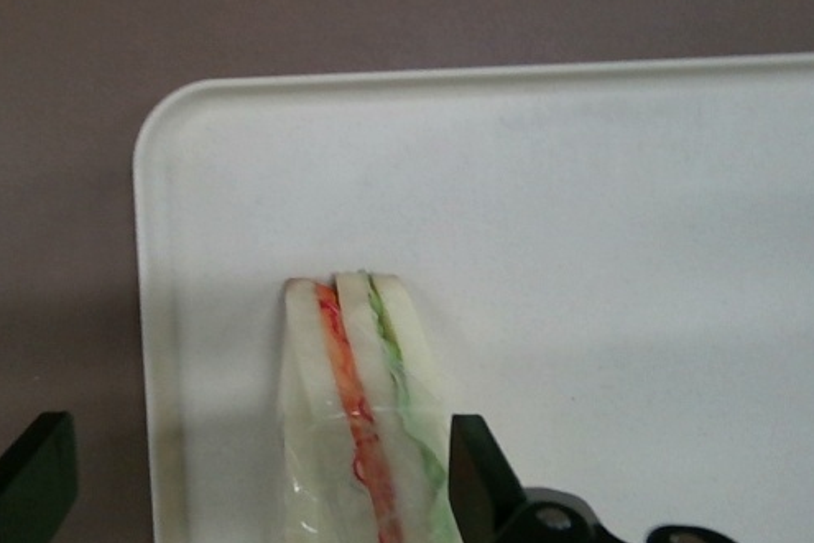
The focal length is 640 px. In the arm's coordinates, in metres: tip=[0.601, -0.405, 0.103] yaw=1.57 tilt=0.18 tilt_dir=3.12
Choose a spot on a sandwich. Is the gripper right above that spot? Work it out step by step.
Sandwich: pixel (360, 441)
Spot straight below the gripper: (282, 359)
Gap right in the image ≈ 0.027 m
Gap up in the image ≈ -0.019 m
Image right, in the arm's axes = (cos(yaw), sin(yaw)) = (cos(1.57), sin(1.57)) = (0.001, 1.000)
Image up, in the arm's axes = (-sin(yaw), cos(yaw)) = (-1.000, 0.001)
Move = gap right × image right + gap up × image up = 0.027 × (0.001, 1.000) + (-0.019) × (-1.000, 0.001) = (0.019, 0.027) m
New position = tip + move = (0.601, -0.405) + (0.019, 0.027) = (0.620, -0.378) m
Length of the move = √(0.019² + 0.027²) = 0.033 m
Lined up (within 0.02 m)? 0.033 ≥ 0.02, so no
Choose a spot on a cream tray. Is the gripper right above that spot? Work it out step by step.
Cream tray: pixel (607, 227)
Spot straight below the gripper: (282, 359)
Gap right in the image ≈ 0.136 m
Gap up in the image ≈ 0.049 m
Image right, in the arm's axes = (cos(yaw), sin(yaw)) = (cos(1.57), sin(1.57)) = (0.001, 1.000)
Image up, in the arm's axes = (-sin(yaw), cos(yaw)) = (-1.000, 0.001)
Move = gap right × image right + gap up × image up = 0.136 × (0.001, 1.000) + 0.049 × (-1.000, 0.001) = (-0.049, 0.136) m
New position = tip + move = (0.601, -0.405) + (-0.049, 0.136) = (0.552, -0.269) m
Length of the move = √((-0.049)² + 0.136²) = 0.145 m
Lined up (within 0.02 m)? 0.145 ≥ 0.02, so no
